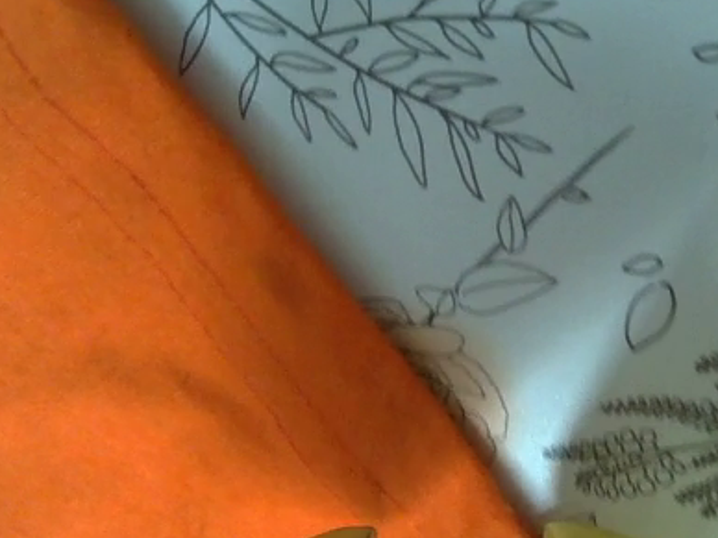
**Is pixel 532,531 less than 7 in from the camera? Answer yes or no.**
Yes

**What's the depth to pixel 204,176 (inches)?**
About 4 in

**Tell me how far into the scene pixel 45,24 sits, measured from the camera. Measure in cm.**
About 9 cm

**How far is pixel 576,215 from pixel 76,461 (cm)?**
About 9 cm

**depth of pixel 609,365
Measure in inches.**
About 3 in

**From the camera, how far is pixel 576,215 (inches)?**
About 3 in

